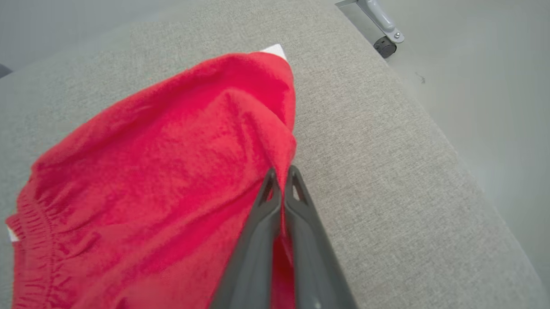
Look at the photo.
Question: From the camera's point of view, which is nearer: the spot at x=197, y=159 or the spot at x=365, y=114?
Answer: the spot at x=197, y=159

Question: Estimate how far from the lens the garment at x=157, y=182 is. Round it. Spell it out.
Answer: seventeen centimetres

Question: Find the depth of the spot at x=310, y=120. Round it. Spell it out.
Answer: nineteen centimetres

